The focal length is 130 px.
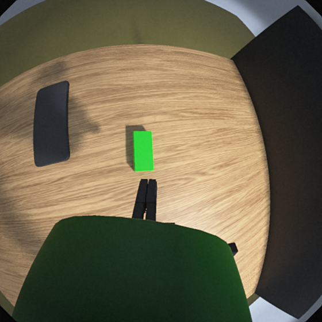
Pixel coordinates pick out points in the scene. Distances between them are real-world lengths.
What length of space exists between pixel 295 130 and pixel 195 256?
1.313 ft

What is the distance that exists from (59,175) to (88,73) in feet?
0.663

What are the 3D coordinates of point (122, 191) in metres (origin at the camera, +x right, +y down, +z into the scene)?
(-0.064, 0.050, 0.210)

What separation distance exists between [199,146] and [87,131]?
0.684ft

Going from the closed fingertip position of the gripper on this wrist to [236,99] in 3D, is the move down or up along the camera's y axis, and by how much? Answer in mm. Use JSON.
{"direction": "up", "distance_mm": 190}

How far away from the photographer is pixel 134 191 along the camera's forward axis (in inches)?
8.49

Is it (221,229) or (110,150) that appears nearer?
(110,150)

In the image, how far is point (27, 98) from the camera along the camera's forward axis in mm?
160

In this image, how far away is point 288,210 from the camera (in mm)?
252

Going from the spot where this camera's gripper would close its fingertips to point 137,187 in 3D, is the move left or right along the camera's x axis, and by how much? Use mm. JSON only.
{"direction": "left", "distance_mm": 29}

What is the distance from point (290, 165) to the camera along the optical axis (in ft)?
0.807

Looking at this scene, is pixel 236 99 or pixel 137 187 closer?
pixel 137 187

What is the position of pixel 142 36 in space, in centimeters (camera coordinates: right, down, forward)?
(-21.9, -146.2, 108.7)

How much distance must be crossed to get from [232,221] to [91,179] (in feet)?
1.037

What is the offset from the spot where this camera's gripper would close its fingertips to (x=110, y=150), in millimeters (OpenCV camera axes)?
(-73, -36, 97)

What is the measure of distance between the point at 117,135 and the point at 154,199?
159 millimetres

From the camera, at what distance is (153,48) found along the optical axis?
9.67 inches

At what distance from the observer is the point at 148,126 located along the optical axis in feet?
0.754

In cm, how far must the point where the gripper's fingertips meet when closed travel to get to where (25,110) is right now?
30.0

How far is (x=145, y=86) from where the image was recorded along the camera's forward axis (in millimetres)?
233

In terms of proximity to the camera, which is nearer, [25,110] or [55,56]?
[25,110]

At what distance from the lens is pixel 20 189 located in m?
0.152

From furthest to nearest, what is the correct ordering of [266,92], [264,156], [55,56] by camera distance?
[55,56] > [264,156] > [266,92]

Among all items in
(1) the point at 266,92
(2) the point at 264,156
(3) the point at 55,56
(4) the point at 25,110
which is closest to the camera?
(4) the point at 25,110

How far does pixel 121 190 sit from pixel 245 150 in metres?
0.301

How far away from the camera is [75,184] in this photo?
0.188 m

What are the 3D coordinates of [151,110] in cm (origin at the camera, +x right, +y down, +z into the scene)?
(-1.7, -9.3, 23.3)
